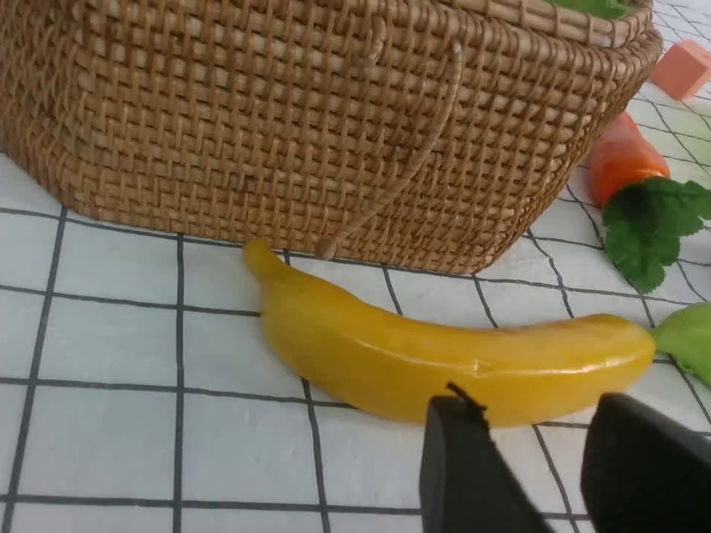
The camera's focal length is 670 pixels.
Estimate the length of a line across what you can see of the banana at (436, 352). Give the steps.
Actual size ~ 14.0 cm
Edges: (260, 315), (613, 391)
Size in the image = sqrt((613 - 260)**2 + (391 - 315)**2) = 361 px
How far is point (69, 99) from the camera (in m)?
0.239
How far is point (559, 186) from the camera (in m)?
0.284
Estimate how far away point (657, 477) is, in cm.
9.4
